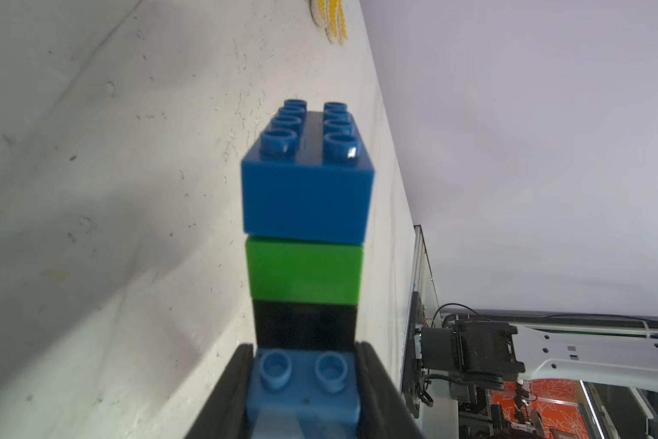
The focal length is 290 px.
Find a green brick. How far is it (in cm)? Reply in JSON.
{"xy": [282, 262], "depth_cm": 7.7}
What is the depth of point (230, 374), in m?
0.078
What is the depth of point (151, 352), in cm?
12.0
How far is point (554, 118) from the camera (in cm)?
56.2
